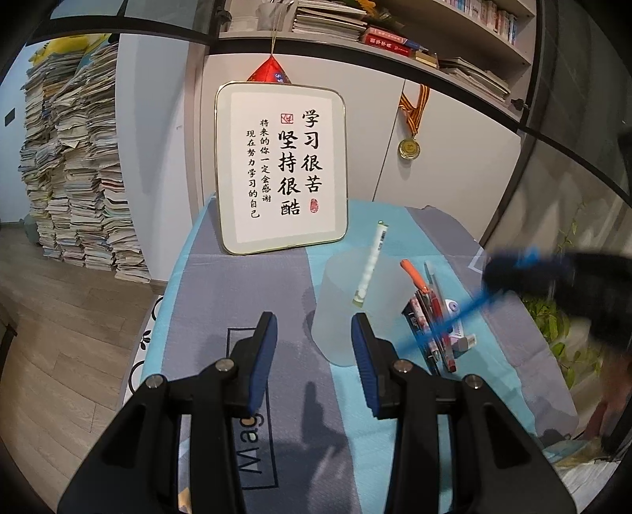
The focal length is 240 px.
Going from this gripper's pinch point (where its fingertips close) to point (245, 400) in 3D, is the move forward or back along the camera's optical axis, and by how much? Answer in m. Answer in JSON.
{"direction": "back", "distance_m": 0.066}

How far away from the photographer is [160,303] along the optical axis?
799 mm

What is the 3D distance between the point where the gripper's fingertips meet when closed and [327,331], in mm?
83

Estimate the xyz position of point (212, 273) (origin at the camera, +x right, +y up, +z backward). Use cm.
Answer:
(-13.3, -1.9, -28.6)

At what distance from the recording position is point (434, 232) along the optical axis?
0.469 meters

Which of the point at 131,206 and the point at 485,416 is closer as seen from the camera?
the point at 485,416

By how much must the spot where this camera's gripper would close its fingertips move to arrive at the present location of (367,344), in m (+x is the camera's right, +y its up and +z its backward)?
(0.022, -0.002, 0.033)

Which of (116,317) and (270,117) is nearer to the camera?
(270,117)

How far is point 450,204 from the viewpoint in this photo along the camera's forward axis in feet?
2.432

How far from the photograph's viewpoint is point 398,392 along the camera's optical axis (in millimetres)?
72

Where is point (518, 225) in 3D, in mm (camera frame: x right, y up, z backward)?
(810, 131, -724)

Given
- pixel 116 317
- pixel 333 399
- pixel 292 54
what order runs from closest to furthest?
pixel 333 399, pixel 292 54, pixel 116 317

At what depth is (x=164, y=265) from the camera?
74.4cm

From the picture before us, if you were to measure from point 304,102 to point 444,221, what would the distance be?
422 mm

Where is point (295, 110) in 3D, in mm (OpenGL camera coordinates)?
(-30, 207, -295)

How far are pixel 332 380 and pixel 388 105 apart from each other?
2.082 feet

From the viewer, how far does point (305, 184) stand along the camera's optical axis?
13.04 inches

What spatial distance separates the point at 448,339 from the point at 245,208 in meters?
0.304

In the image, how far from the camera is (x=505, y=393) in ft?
0.653

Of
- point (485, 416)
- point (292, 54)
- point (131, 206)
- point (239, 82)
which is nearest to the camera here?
point (485, 416)

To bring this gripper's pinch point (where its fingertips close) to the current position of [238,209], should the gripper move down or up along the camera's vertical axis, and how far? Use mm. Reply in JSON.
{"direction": "up", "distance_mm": 98}

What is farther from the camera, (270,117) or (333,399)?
(270,117)

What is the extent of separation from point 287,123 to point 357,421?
1.176ft

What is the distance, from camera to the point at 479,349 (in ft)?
0.833

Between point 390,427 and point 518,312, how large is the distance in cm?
33.2

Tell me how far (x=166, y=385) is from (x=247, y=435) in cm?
13.6

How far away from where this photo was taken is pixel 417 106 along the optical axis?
52.6cm
